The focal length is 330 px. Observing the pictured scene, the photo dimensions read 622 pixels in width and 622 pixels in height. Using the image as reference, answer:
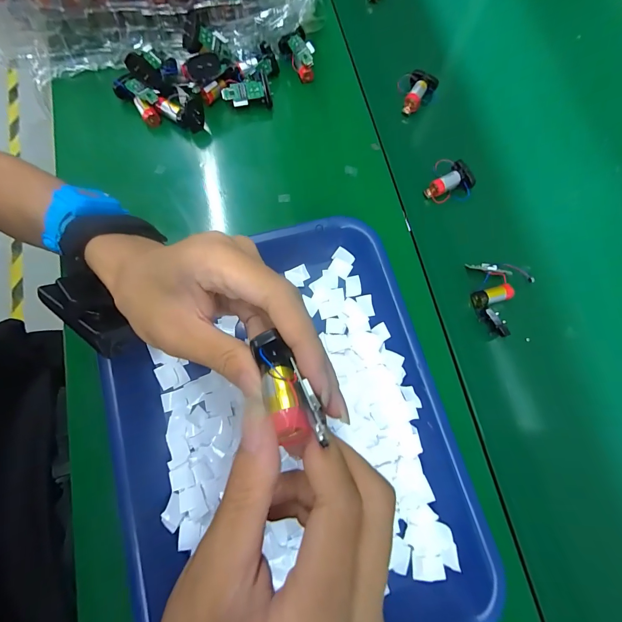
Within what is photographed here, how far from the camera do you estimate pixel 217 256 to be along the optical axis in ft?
0.48

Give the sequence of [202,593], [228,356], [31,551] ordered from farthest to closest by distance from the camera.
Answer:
1. [31,551]
2. [228,356]
3. [202,593]

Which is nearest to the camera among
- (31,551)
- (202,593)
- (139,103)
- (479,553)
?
(202,593)

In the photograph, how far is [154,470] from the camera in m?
0.26

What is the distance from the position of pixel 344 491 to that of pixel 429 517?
0.662 feet

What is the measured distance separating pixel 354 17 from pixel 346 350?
614 millimetres

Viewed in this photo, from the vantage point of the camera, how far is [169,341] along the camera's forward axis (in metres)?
0.16

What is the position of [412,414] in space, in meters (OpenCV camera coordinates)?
(0.088, 0.090, 0.285)

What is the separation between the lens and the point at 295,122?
550 millimetres

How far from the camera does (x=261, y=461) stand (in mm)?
119

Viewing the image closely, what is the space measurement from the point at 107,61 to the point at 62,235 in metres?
0.28

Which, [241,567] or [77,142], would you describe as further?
[77,142]

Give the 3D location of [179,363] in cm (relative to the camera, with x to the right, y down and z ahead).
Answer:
(-11.5, 4.6, 28.8)

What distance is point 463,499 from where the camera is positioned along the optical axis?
0.829ft

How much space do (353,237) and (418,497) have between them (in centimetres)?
23.2

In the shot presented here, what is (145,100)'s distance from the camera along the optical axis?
1.113 feet

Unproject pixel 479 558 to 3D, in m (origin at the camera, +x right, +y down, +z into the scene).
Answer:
(0.125, 0.184, 0.244)

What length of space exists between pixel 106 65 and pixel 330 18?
0.26m

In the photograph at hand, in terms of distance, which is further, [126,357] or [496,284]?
[496,284]

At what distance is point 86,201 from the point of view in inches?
8.75

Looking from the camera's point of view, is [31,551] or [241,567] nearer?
[241,567]

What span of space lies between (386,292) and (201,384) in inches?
7.19

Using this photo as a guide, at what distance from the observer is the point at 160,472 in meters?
0.26
